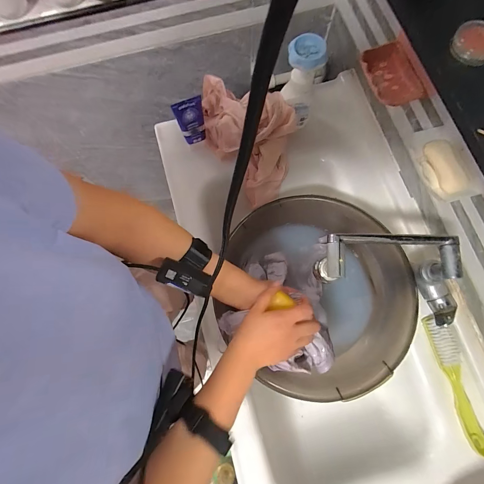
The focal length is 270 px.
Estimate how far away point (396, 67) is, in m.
0.475
